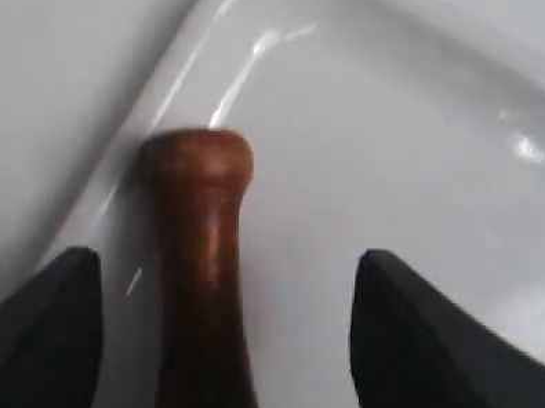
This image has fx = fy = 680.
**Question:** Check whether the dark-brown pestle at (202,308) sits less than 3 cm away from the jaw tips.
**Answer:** yes

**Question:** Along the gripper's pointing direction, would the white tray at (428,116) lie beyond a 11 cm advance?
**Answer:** no

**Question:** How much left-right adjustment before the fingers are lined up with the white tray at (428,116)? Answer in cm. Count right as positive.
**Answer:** 5

